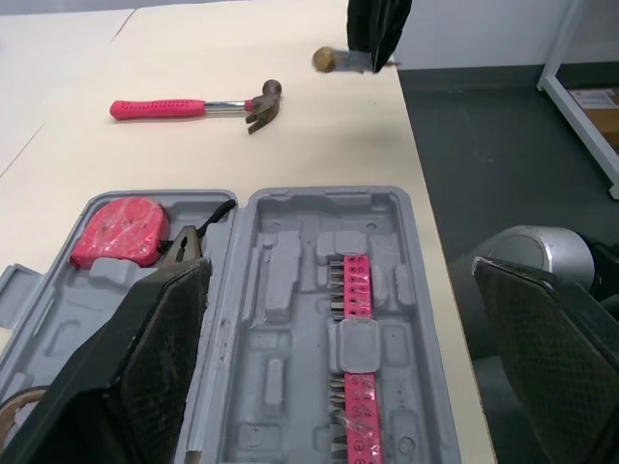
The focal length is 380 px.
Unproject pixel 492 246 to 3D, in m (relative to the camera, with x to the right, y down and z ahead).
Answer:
(0.171, 0.009, 0.358)

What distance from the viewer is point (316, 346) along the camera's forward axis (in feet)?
0.720

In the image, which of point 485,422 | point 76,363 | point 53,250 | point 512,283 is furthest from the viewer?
point 53,250

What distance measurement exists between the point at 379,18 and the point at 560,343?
22.8 centimetres

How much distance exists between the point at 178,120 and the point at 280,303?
0.256 m

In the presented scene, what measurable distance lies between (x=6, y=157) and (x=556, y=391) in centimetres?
48.0

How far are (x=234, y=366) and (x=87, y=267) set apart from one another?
13.9 cm

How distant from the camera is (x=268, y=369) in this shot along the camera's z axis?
21.0cm

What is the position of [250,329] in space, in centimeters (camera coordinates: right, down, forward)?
(-3.6, 5.5, 22.5)

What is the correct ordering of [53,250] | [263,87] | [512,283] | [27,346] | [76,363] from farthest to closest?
[263,87] > [53,250] > [27,346] > [512,283] > [76,363]

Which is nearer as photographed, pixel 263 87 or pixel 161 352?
pixel 161 352

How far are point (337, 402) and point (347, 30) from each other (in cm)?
23.3

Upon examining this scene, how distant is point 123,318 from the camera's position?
6.7cm

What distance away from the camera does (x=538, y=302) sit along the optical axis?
2.95 inches

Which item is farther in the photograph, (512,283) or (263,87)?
(263,87)

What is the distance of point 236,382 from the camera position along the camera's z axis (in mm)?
204

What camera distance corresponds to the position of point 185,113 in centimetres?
38.7

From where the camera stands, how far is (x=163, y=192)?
0.294 metres

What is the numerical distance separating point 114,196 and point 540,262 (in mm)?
348

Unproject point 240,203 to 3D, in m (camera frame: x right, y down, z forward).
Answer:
(-0.057, -0.026, 0.306)

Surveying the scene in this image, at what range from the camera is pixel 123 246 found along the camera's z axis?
0.865 ft

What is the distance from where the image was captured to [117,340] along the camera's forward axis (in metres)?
0.062

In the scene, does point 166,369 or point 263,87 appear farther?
point 263,87
